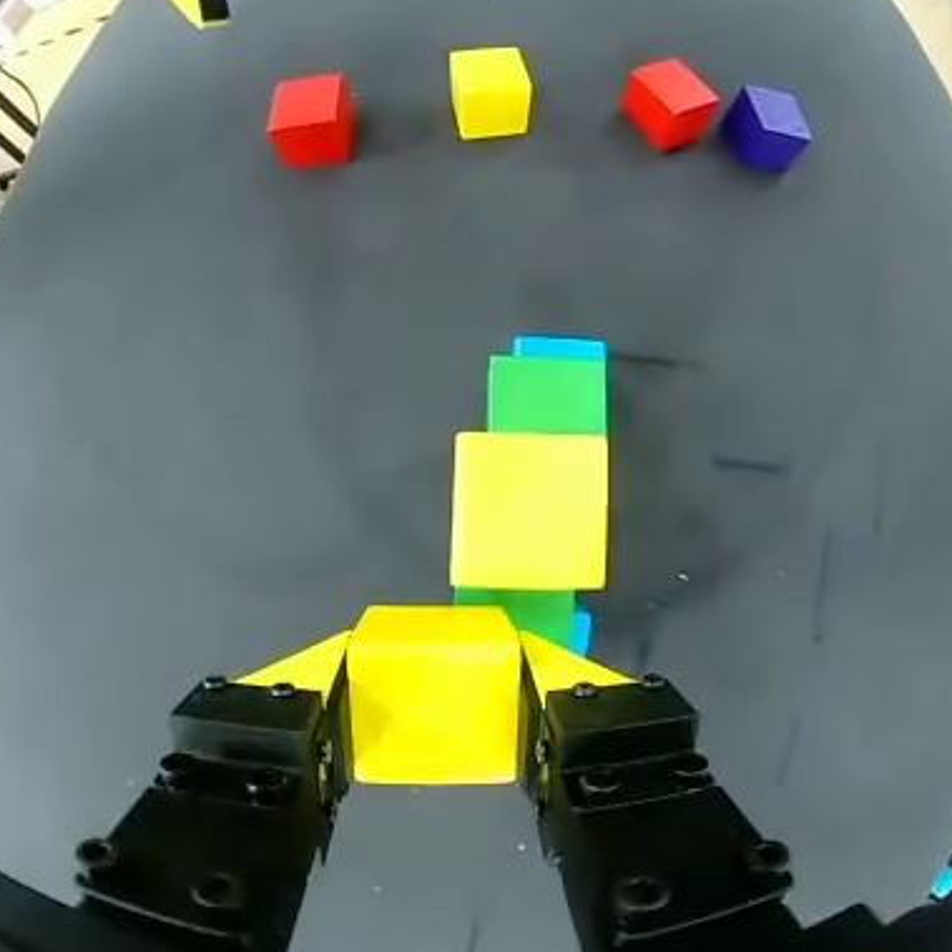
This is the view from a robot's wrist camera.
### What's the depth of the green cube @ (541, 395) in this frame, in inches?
About 5.3 in.

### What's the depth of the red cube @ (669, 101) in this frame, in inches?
About 7.0 in.

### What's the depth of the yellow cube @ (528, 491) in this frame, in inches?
About 4.0 in.

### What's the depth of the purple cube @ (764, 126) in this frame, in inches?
About 6.9 in.

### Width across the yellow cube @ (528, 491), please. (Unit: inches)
1.2 in wide.

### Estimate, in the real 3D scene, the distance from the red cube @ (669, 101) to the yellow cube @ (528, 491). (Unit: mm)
Close to 190 mm.

